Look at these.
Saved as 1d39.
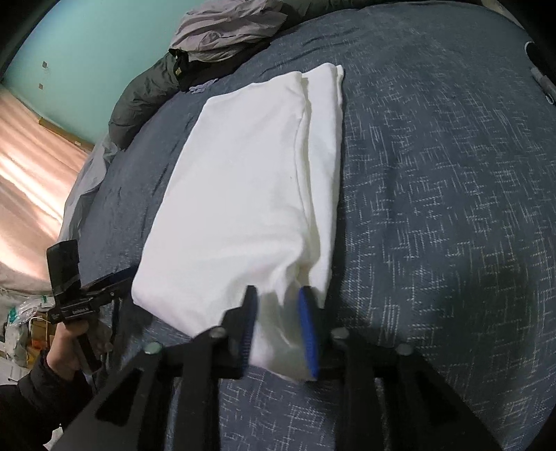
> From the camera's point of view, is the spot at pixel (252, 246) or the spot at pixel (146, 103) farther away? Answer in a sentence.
The spot at pixel (146, 103) lies farther out.
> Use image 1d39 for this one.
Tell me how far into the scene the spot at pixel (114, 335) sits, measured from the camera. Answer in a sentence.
That's 28.2 centimeters.
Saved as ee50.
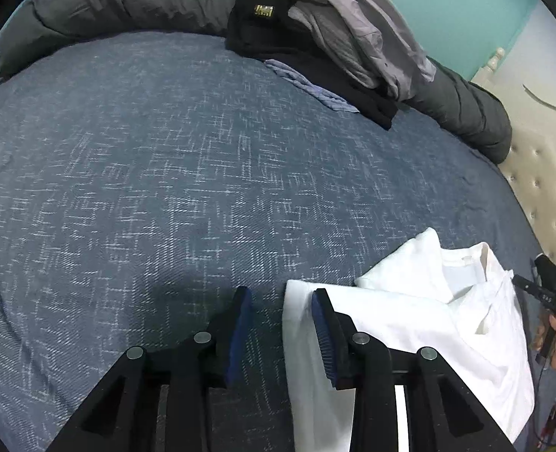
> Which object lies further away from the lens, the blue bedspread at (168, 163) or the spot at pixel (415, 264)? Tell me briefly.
The spot at pixel (415, 264).
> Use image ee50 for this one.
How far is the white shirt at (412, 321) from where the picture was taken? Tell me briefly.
Approximately 12.9 centimeters.
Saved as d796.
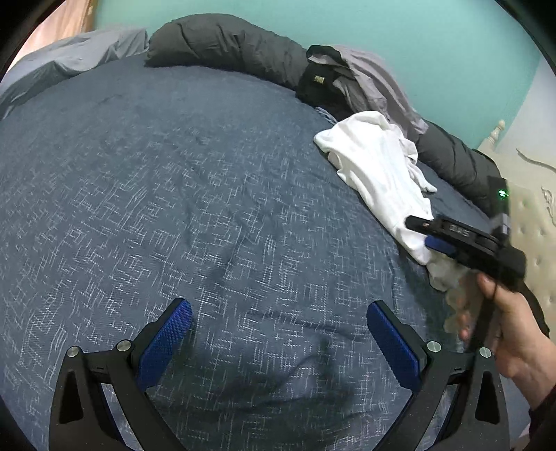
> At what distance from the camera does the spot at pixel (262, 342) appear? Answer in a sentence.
Its depth is about 14.7 centimeters.
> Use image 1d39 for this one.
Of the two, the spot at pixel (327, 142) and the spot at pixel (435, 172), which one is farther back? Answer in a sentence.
My answer is the spot at pixel (327, 142).
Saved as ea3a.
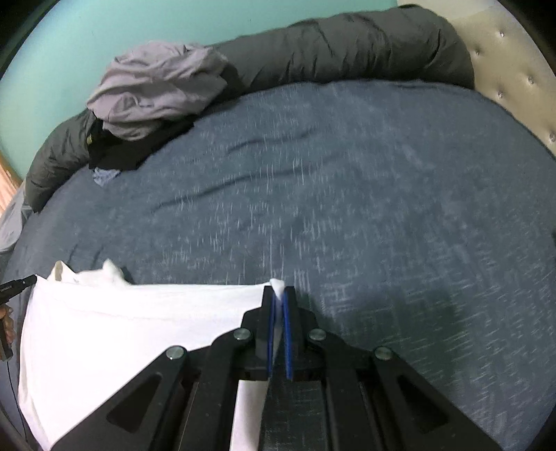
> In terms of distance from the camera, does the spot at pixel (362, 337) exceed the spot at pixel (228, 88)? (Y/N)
N
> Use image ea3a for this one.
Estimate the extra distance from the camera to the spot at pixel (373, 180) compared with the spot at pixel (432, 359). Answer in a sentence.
My estimate is 9.2 centimeters.
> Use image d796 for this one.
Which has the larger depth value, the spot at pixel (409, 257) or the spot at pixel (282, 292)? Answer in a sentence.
It would be the spot at pixel (409, 257).
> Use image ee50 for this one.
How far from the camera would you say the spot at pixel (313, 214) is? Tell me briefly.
Approximately 16.8 centimeters.
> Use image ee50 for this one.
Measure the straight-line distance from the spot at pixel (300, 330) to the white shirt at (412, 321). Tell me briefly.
Close to 8.1 centimeters.
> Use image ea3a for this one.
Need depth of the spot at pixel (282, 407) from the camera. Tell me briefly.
9.3 centimeters or so.
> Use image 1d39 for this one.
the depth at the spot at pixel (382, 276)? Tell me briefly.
Approximately 11.8 centimeters.
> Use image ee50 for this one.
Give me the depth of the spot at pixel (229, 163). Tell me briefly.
16.5 centimeters, roughly.
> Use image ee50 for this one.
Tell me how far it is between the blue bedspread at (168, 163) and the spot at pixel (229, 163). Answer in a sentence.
It's about 4.6 centimeters.
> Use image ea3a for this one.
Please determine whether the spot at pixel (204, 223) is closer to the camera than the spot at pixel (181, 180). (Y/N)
Y
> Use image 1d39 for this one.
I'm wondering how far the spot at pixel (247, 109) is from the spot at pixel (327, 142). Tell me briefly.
approx 13.9 centimeters
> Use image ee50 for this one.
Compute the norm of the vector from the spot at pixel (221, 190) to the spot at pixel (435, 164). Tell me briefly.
About 40.6 centimeters, straight-line.
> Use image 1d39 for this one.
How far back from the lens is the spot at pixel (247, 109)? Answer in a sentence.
That's 24.0 centimeters.
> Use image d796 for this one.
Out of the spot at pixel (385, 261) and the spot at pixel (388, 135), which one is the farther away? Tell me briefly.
Farther: the spot at pixel (388, 135)
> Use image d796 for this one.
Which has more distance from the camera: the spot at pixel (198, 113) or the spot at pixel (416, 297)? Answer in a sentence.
The spot at pixel (198, 113) is the more distant one.
